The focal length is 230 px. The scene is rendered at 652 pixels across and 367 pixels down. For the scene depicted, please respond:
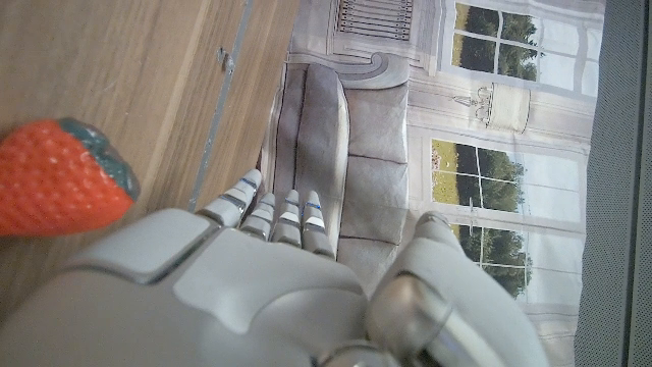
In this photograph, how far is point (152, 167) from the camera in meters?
0.187

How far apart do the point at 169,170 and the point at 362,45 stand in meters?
0.545

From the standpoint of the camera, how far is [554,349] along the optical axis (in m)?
0.561

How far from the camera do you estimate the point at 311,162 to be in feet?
1.748

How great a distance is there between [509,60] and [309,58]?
541mm

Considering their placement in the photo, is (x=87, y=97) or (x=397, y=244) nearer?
(x=87, y=97)

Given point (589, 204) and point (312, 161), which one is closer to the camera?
point (312, 161)

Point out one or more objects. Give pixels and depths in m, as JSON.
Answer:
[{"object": "toy strawberry", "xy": [61, 174], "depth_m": 0.088}]

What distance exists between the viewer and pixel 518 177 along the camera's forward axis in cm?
58.5

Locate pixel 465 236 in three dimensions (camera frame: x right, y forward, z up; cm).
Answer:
(32.3, 53.5, -9.8)

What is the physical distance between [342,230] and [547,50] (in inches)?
28.49

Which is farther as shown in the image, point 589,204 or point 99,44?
point 589,204

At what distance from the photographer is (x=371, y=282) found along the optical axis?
55.8cm

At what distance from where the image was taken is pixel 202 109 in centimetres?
23.7

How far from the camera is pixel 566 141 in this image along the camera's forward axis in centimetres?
62.2

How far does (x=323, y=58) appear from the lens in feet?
1.866

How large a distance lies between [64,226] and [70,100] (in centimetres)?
6.3

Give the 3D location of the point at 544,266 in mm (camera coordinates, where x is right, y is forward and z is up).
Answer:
(541, 567, -175)
